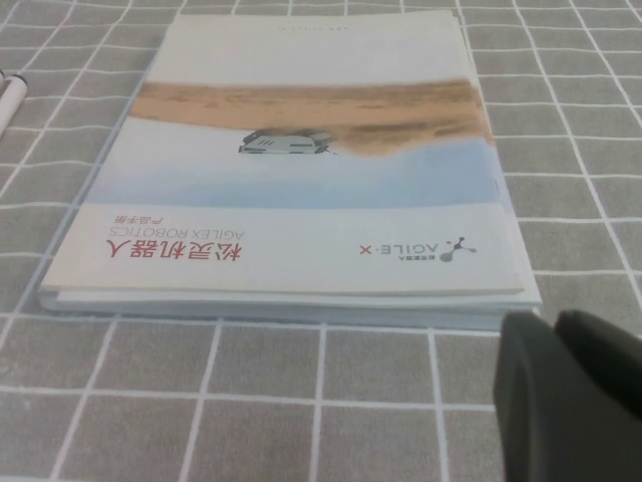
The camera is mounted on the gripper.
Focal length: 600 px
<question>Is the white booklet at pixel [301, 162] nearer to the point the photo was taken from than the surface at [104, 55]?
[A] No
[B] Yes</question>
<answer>[B]</answer>
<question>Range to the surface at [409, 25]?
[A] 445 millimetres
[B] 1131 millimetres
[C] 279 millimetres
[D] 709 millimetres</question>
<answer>[A]</answer>
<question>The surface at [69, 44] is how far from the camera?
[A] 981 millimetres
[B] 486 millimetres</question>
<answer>[B]</answer>
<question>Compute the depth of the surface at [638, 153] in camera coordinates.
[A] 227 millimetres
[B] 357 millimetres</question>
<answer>[B]</answer>
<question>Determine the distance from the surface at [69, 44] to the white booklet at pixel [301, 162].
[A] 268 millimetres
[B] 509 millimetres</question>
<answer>[A]</answer>
